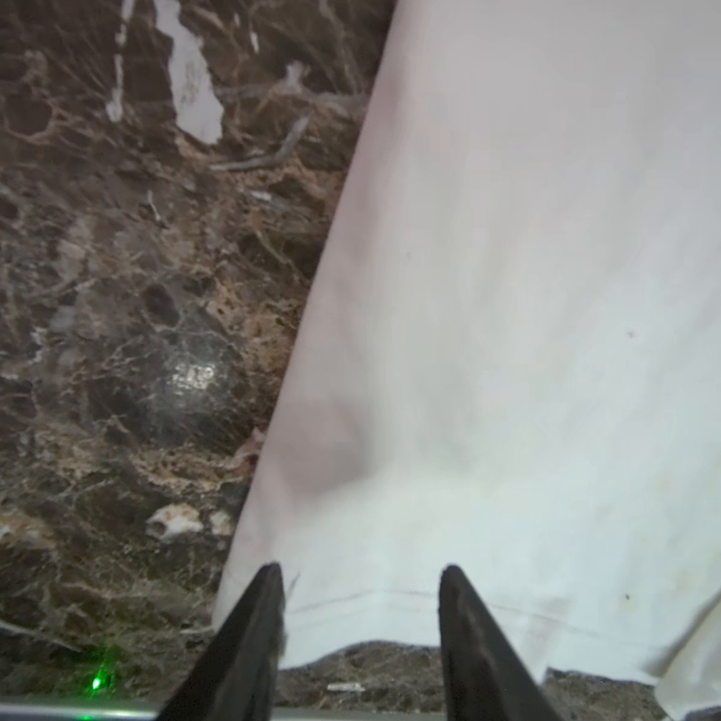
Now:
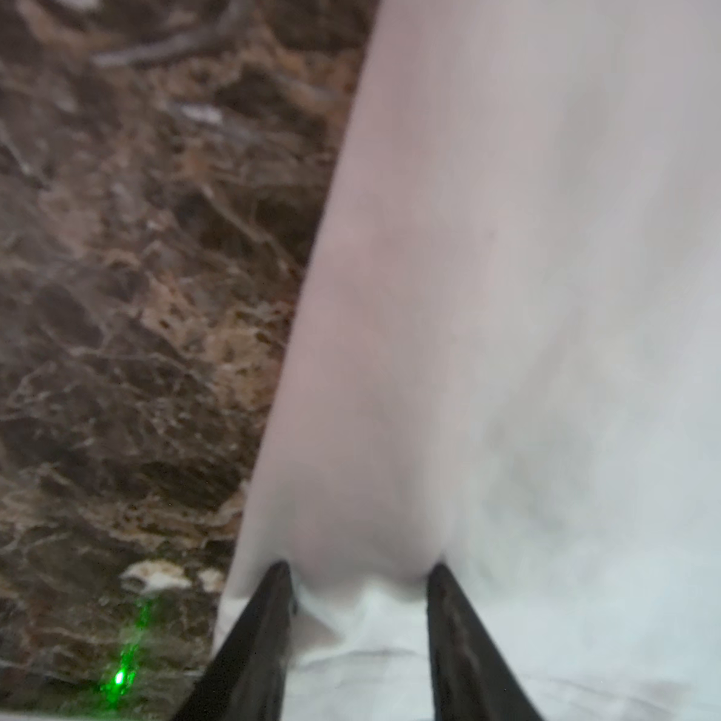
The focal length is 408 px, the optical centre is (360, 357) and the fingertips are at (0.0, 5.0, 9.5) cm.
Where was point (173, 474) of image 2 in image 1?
[206, 423]
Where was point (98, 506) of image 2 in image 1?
[145, 452]
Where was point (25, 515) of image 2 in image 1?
[86, 461]
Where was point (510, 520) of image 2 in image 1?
[433, 448]
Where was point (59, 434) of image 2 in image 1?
[132, 390]
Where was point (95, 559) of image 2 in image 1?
[130, 504]
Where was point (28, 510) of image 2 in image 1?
[89, 457]
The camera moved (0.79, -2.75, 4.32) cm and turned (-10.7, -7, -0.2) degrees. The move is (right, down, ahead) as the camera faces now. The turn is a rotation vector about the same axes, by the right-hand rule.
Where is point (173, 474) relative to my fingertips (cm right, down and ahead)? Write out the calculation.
In image 1: (206, 423)
Lens distortion: small
Corrected for the turn = (206, 423) rotated by (10.7, 7, 0.2) degrees = (262, 345)
Parallax in y = 345 - 474 = -129 px
Pixels from centre = 345 - 357 = -12 px
Depth = (focal length * move down - pixels from centre * move ahead) / parallax = (408 * (-2.75) - (-12) * 4.32) / (-129) = (-1122 - (-51.84)) / (-129) = -1070.16 / (-129) = 8.3 cm
Right of the camera ≈ -3.8 cm
Down from the camera ≈ 2.2 cm
From the fingertips = (right, down, depth) - fingertips = (-3.8, 2.2, 8.3) - (0.0, 5.0, 9.5) = (-3.8, -2.8, -1.2) cm
Would closing now pinch that exact spot? no
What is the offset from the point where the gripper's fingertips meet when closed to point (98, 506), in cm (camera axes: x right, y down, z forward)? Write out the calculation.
In image 1: (145, 452)
Lens distortion: small
Corrected for the turn = (145, 452) rotated by (10.7, 7, 0.2) degrees = (209, 371)
Parallax in y = 371 - 506 = -135 px
Pixels from centre = 371 - 357 = 14 px
Depth = (focal length * move down - pixels from centre * move ahead) / parallax = (408 * (-2.75) - 14 * 4.32) / (-135) = (-1122 - 60.48) / (-135) = -1182.48 / (-135) = 8.8 cm
Right of the camera ≈ -5.6 cm
Down from the camera ≈ 3.0 cm
From the fingertips = (right, down, depth) - fingertips = (-5.6, 3.0, 8.8) - (0.0, 5.0, 9.5) = (-5.6, -2.0, -0.7) cm
Would closing now pinch that exact spot? no
